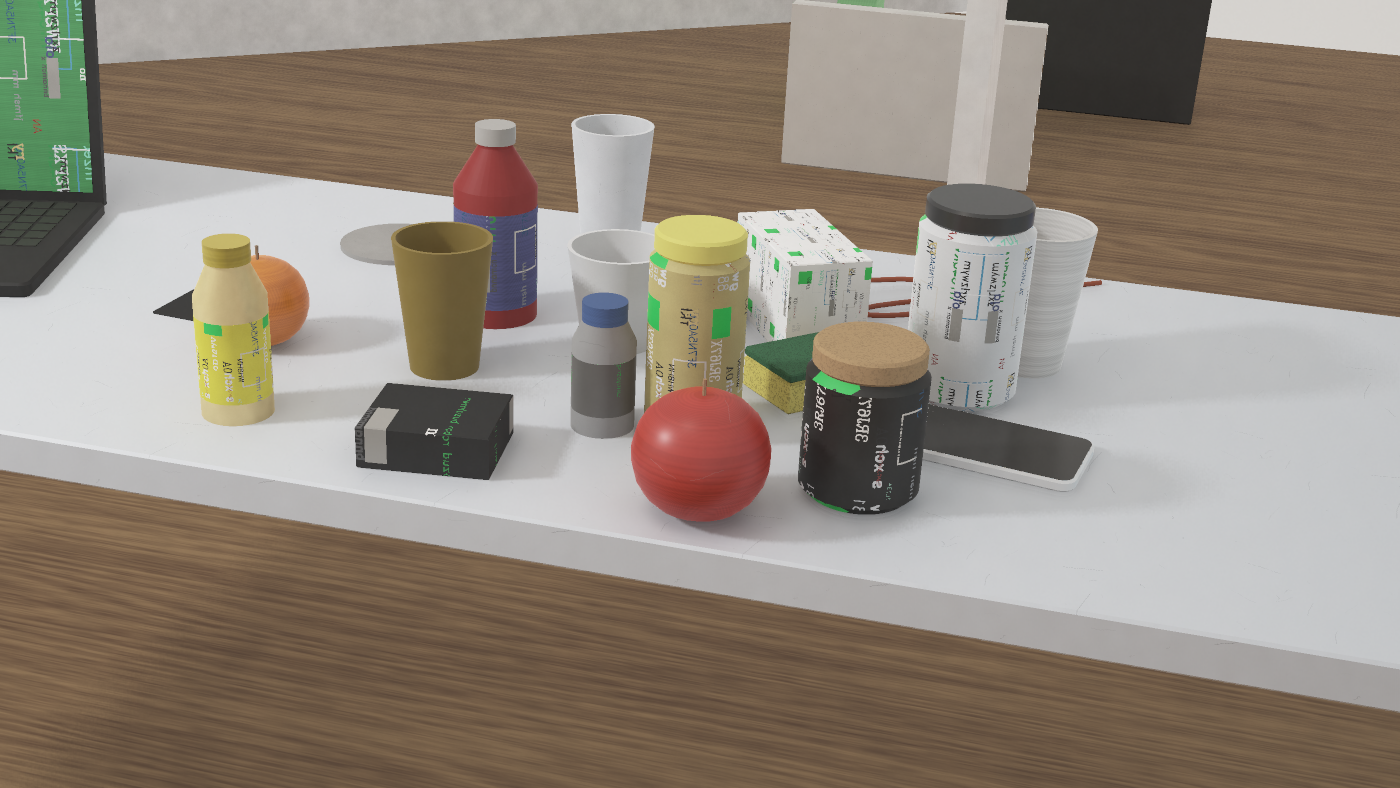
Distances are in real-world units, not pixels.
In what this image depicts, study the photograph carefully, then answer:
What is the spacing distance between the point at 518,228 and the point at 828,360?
341 millimetres

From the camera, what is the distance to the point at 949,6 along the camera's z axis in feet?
18.225

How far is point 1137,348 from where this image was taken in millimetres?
1289

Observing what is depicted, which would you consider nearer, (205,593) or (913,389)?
(913,389)

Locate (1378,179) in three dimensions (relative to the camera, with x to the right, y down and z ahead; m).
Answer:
(1.614, -0.510, 3.969)

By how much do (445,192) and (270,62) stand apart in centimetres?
123.6

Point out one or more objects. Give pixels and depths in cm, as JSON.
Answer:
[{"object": "bottle", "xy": [506, 213], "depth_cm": 122.8}, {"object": "cup", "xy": [443, 295], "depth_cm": 114.0}]

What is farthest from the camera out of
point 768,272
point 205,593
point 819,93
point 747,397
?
point 819,93

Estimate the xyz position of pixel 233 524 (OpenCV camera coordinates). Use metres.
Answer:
(-0.617, 0.173, 2.207)

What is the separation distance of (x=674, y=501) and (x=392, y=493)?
17.9 cm

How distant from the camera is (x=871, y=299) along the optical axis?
1.359m

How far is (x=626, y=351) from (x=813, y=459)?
0.149 m

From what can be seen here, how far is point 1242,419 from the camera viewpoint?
3.861 ft

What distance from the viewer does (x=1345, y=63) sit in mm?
5129

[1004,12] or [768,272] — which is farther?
[1004,12]

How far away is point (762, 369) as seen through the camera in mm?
1163

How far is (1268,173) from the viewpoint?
13.032 ft

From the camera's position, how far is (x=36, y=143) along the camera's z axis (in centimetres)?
143.6
